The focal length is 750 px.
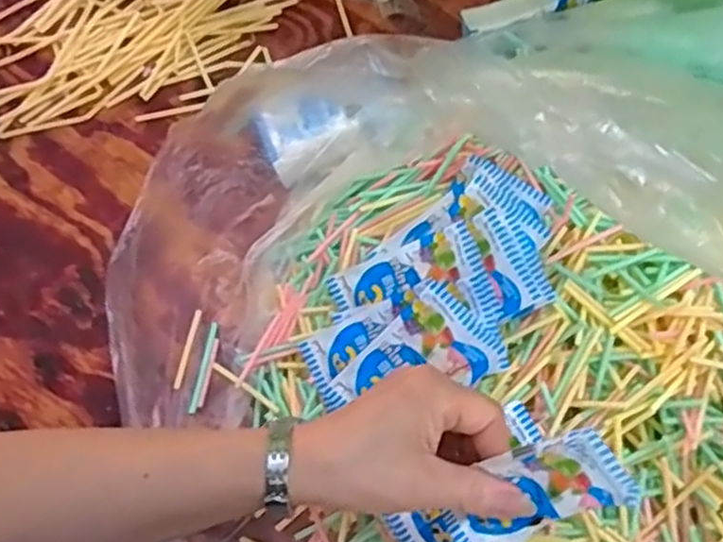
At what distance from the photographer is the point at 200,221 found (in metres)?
0.55

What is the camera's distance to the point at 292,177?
548 millimetres

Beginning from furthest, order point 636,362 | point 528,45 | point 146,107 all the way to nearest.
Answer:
point 146,107 → point 528,45 → point 636,362

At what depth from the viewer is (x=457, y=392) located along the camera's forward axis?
0.37 metres

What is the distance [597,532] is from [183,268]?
33.1cm

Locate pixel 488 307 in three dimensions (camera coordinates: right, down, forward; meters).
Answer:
(0.080, 0.023, 0.468)

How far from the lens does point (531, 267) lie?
466 mm

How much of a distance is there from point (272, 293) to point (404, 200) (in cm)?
11.5

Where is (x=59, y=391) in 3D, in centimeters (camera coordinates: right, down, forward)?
(-21.9, 8.7, 55.0)

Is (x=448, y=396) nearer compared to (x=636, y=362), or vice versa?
(x=448, y=396)

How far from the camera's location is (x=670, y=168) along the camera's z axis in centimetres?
35.5

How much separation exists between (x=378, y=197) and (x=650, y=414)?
8.97 inches

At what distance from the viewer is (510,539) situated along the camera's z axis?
39.5 cm

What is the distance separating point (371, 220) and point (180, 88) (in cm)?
20.9

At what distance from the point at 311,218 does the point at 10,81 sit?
0.952 feet

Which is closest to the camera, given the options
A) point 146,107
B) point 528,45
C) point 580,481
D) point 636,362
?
point 580,481

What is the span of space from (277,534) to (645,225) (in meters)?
0.31

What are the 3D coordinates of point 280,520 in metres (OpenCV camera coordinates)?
(-0.055, 0.169, 0.510)

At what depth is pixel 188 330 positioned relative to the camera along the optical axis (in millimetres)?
551

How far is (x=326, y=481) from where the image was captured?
358 mm

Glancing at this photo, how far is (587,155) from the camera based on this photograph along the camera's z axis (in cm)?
38.2

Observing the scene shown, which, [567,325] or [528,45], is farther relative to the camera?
[528,45]

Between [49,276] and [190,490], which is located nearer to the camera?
[190,490]
